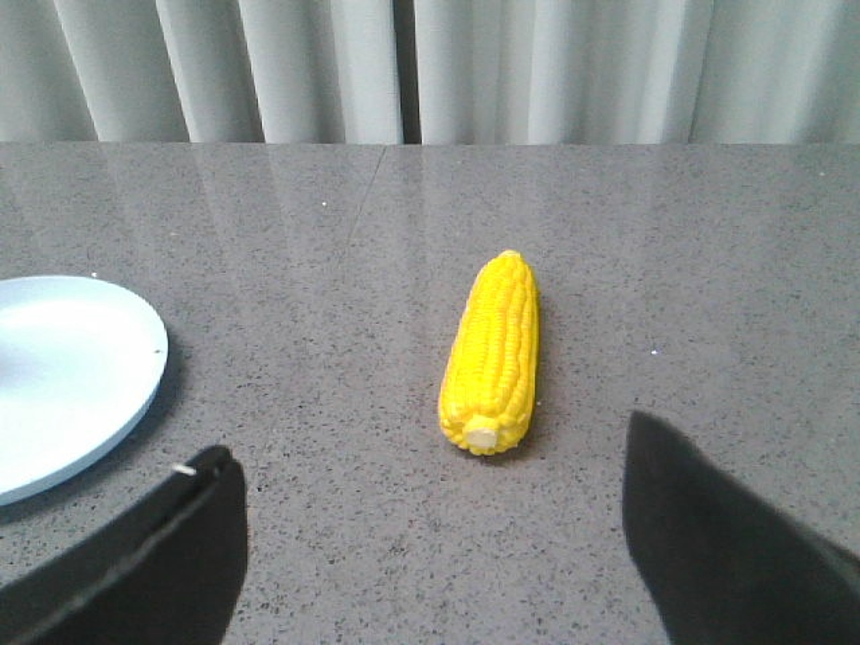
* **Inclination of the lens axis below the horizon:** 37°
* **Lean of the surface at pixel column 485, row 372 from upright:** 78°
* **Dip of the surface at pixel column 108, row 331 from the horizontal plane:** 28°
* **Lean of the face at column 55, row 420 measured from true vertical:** 89°
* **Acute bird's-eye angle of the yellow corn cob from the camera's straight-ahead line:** 12°
